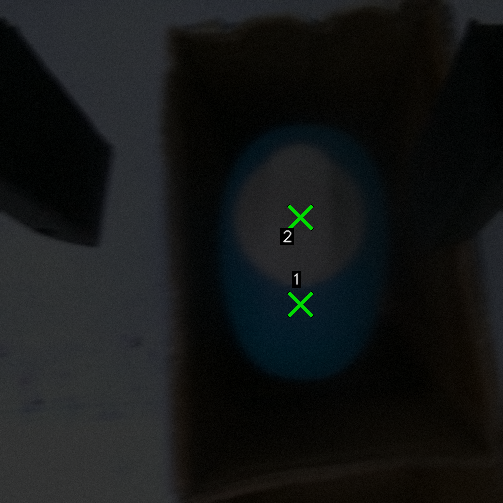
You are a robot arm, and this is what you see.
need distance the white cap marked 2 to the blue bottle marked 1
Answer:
Estimated: 31 mm.
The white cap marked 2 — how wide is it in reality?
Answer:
roughly 38 mm
